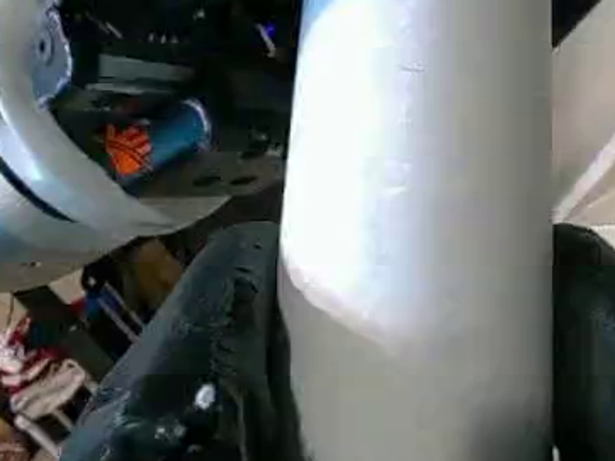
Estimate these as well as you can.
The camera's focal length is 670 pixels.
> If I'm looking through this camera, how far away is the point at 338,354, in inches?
3.3 inches
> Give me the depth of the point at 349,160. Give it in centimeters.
9.0 centimeters
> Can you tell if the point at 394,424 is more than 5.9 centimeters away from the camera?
Yes
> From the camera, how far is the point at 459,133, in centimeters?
8.7 centimeters
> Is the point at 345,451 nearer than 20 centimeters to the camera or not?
Yes
